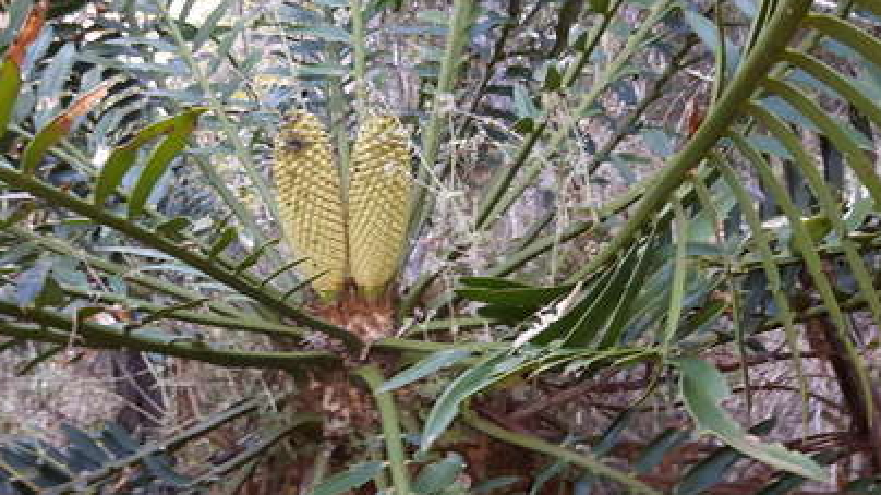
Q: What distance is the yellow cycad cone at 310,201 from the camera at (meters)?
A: 2.89 m
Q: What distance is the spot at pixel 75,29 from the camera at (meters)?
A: 3.37 m
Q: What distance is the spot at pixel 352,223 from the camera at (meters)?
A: 2.90 m
